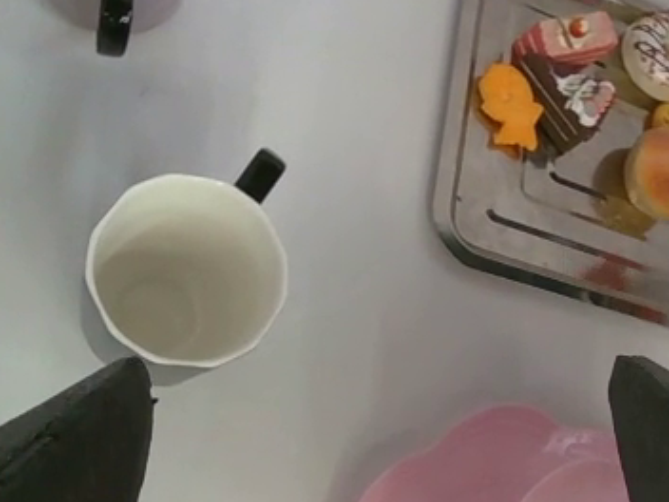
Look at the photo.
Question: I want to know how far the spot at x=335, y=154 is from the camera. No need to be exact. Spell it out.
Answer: fifty-one centimetres

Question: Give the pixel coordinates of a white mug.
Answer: x=189, y=274

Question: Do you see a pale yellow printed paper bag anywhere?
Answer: no

